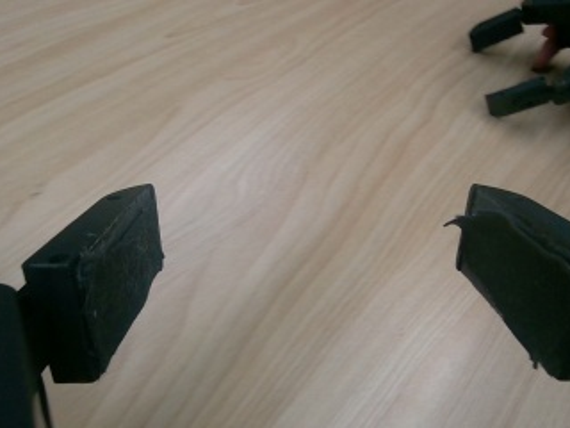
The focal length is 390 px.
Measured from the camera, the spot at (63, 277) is seven centimetres away.
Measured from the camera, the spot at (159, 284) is twenty-one centimetres away.
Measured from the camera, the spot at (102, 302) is seven centimetres away.
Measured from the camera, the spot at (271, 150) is twenty-six centimetres away.
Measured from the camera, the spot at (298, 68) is thirty-one centimetres away.
